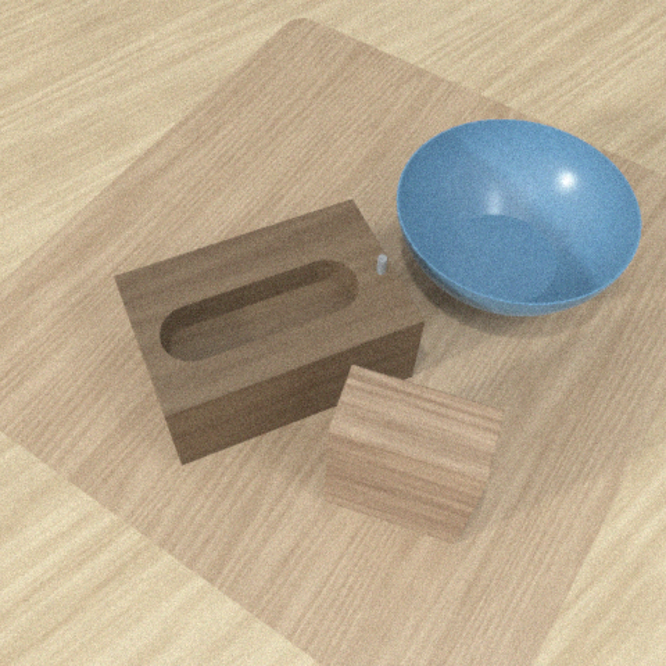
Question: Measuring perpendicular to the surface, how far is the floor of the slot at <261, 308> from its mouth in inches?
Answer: 0.8 inches

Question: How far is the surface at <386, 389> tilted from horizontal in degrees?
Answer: 0°

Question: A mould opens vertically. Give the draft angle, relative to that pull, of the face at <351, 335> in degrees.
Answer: 90°

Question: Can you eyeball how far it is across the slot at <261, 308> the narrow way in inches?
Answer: 1.4 inches

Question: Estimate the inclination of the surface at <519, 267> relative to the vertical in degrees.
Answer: 90°

